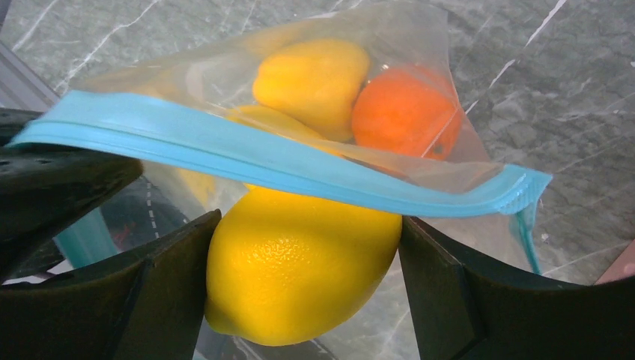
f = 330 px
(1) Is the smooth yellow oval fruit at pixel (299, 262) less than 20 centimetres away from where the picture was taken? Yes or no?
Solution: Yes
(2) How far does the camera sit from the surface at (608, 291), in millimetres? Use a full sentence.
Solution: The estimated depth of the surface at (608, 291) from the camera is 41 millimetres.
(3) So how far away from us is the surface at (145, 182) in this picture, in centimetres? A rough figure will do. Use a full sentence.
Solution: In camera coordinates, the surface at (145, 182) has a depth of 37 centimetres.
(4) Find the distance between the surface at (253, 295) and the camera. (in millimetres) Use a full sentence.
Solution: The camera sees the surface at (253, 295) at a depth of 105 millimetres.
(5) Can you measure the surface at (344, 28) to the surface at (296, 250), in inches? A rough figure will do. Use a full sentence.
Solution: The actual distance between the surface at (344, 28) and the surface at (296, 250) is close to 10 inches.
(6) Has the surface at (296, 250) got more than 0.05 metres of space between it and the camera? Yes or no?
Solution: Yes
